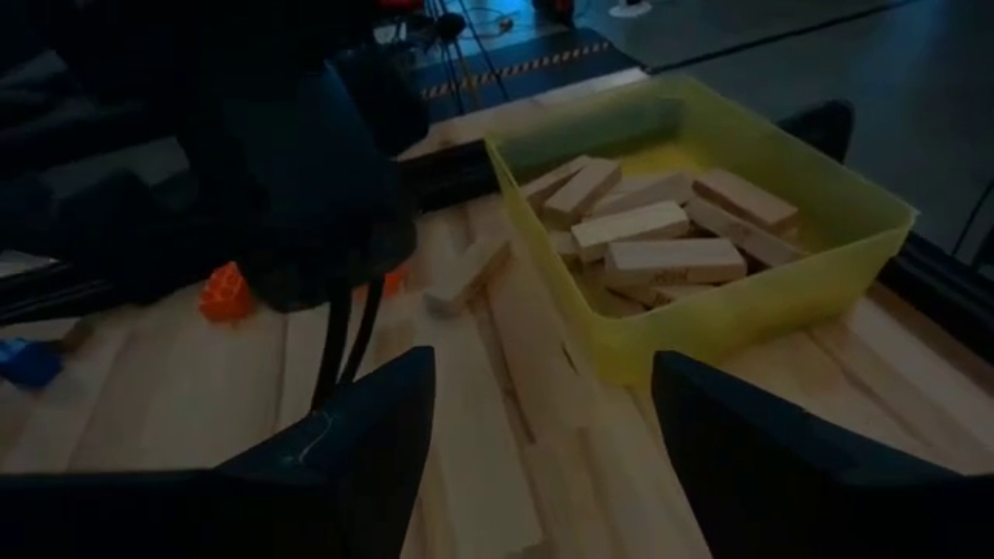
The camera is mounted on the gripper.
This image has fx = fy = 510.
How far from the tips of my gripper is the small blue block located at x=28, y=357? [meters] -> 0.445
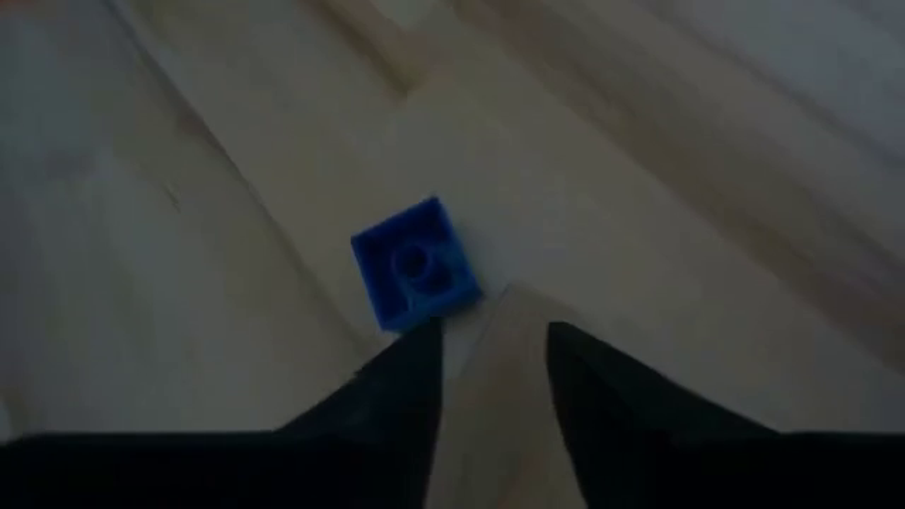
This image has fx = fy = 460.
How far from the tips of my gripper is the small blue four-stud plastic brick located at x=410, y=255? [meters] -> 0.049
